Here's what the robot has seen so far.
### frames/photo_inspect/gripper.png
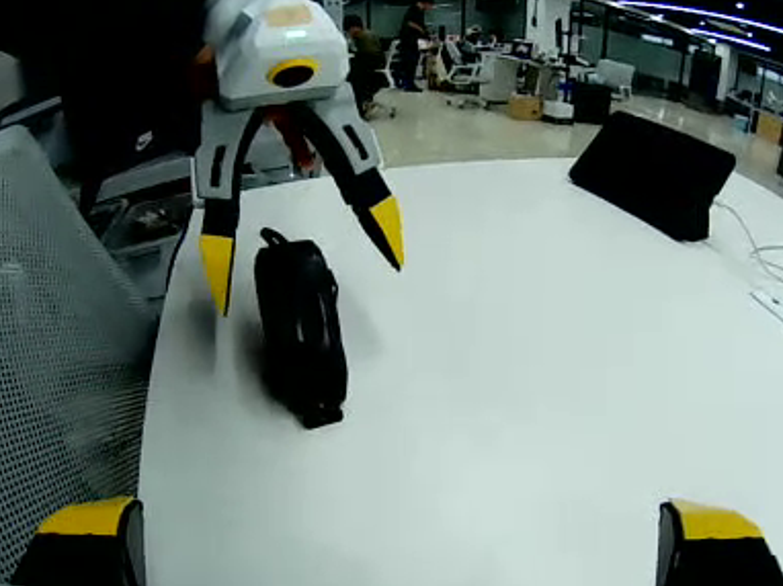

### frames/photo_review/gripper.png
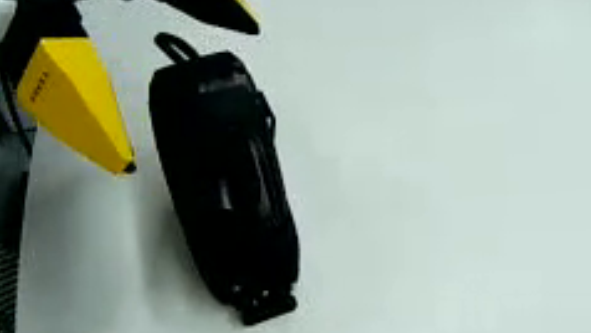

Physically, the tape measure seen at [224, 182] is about 111 mm in length.
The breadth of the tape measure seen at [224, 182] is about 44 mm.
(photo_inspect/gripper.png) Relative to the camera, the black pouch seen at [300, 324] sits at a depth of 236 mm.
